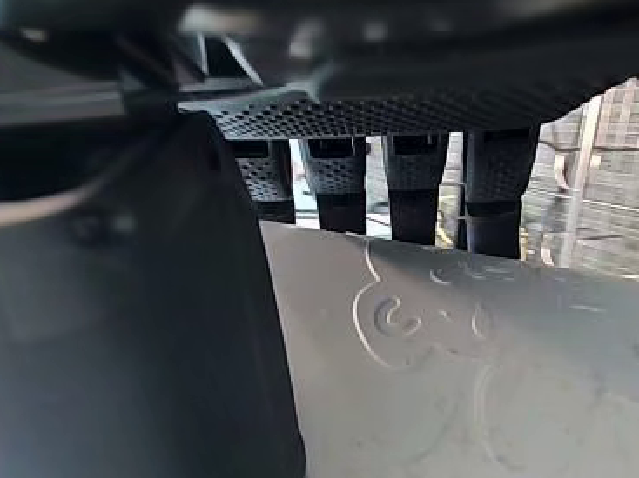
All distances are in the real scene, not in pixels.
The distance separating the point at [114, 350] and the point at [279, 143] is roughly 6.7 centimeters.
The scene depth at the point at [352, 424] is 8.0 centimeters.
The point at [47, 87] lies at roughly 5.1 centimeters from the camera.
Measured from the camera, the point at [455, 313] is 8.9 centimeters away.
From where the picture was taken, the point at [324, 463] is about 7.8 centimeters away.
The 3D distance between the point at [352, 424] and the point at [296, 388] comes to 1.0 centimeters.
Taking depth into account, the point at [324, 463] and the point at [455, 313] are 3.3 centimeters apart.
